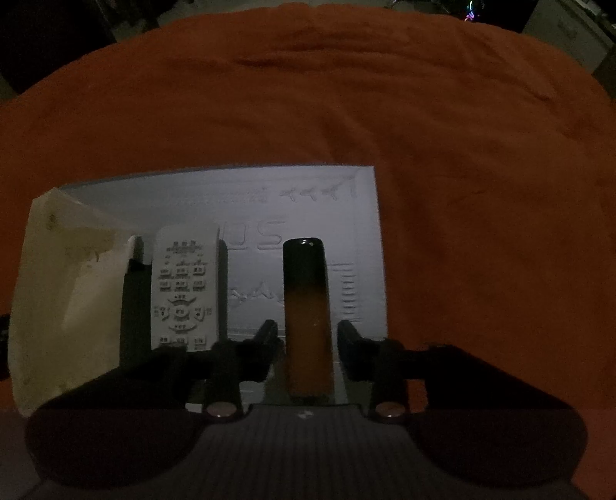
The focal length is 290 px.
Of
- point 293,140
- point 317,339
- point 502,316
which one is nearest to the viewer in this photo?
point 317,339

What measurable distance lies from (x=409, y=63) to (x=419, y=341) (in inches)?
12.87

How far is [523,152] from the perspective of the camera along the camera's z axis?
0.787 feet

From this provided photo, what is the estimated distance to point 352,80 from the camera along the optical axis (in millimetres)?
277

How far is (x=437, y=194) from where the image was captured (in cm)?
23.1

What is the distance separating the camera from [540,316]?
19.4 centimetres

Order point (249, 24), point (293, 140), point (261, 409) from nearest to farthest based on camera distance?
point (261, 409)
point (293, 140)
point (249, 24)

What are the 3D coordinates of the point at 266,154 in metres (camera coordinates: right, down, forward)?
(-0.043, -0.103, 0.252)

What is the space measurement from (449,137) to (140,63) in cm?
48.1

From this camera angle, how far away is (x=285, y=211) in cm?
19.7

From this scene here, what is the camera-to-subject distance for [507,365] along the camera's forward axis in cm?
18.6

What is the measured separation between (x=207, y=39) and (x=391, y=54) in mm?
281

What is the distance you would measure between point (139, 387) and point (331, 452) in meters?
0.052

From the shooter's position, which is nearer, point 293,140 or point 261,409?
point 261,409

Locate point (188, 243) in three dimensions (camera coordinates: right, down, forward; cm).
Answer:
(-7.5, -1.2, 16.0)

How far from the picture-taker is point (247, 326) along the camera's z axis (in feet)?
0.555

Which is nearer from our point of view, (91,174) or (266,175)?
(266,175)

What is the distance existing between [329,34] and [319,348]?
40.0cm

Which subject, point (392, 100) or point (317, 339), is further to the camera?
point (392, 100)

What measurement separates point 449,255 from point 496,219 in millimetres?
66

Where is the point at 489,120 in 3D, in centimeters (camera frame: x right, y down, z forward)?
(20.6, -16.7, 25.4)

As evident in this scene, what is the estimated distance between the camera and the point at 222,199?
20.2 cm

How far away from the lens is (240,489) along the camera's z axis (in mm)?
34
